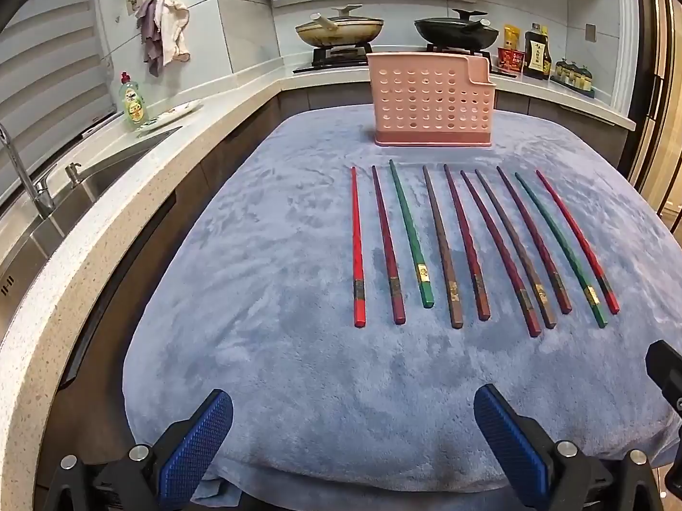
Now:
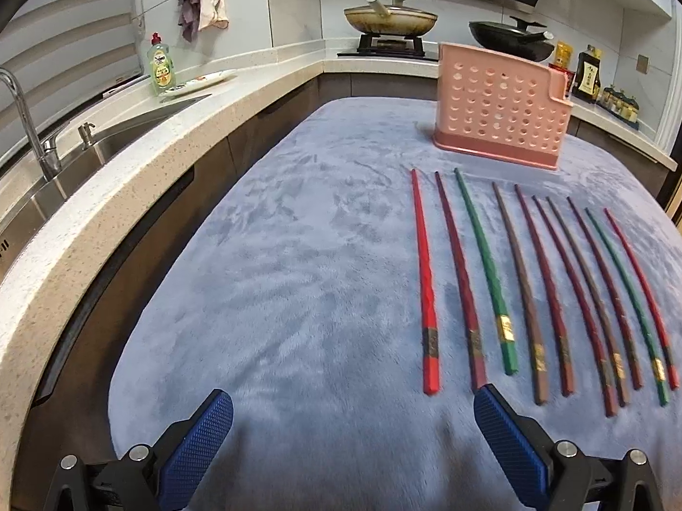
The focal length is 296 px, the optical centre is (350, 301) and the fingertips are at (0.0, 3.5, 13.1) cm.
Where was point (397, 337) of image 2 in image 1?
[333, 290]
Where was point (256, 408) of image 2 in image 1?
[232, 353]
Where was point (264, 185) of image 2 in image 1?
[233, 199]
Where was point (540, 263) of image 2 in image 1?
[460, 223]
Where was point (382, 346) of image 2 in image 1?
[322, 297]
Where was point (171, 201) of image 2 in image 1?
[159, 221]
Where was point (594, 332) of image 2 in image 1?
[513, 269]
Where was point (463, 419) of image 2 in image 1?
[387, 342]
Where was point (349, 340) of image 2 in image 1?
[297, 296]
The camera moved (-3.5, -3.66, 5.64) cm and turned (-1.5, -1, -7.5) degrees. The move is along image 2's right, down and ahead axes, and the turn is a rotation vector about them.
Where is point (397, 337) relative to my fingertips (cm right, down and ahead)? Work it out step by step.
In image 1: (333, 290)
Lens distortion: small
Without the rotation = (333, 290) rotated by (1.5, 1, 7.5) degrees = (340, 280)
Disparity in x = 340 - 397 = -57 px
Pixels from centre = 340 - 350 = -10 px
Depth = (focal length * move right - pixels from centre * move ahead) / disparity = (296 * (-3.5) - (-10) * 5.64) / (-57) = (-1036 - (-56.4)) / (-57) = -979.6 / (-57) = 17.2 cm
Right of the camera = (x - centre x) * depth / focal length = (397 - 350) * 17.2 / 296 = 2.7 cm
Down from the camera = (y - centre y) * depth / focal length = (337 - 301) * 17.2 / 296 = 2.1 cm
From the fingertips = (right, down, depth) - fingertips = (2.7, 2.1, 17.2) - (0.0, 3.5, 13.1) = (2.7, -1.4, 4.1) cm
Is that point where the fingertips would close? no
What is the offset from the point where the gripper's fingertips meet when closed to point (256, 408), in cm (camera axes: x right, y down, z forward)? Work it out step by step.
In image 1: (232, 353)
Lens distortion: too large to triangulate
Estimated depth: about 14.7 cm
Right of the camera: about -5.1 cm
Down from the camera: about 5.8 cm
From the fingertips = (right, down, depth) - fingertips = (-5.1, 5.8, 14.7) - (0.0, 3.5, 13.1) = (-5.1, 2.3, 1.6) cm
Is that point where the fingertips would close? no
